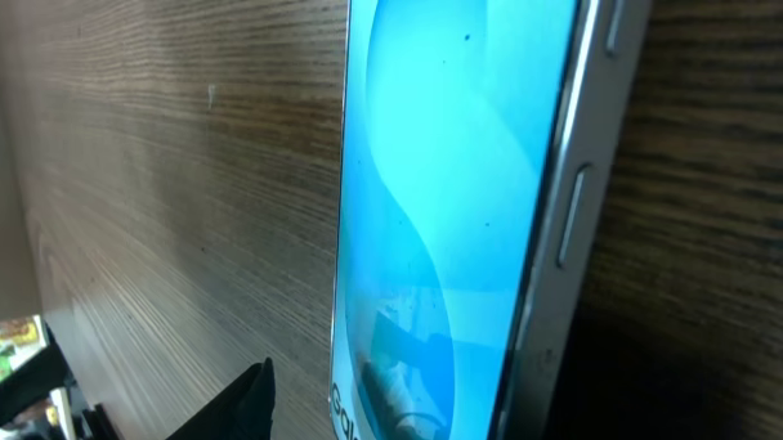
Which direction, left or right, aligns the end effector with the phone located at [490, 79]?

right

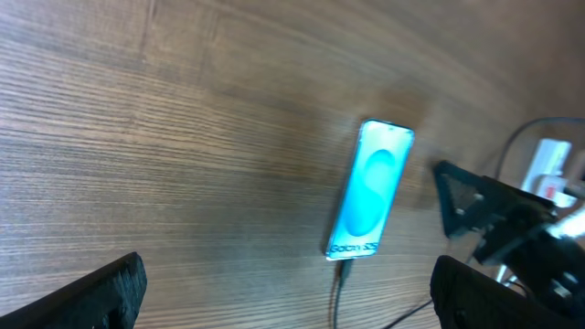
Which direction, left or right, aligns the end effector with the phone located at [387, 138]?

right

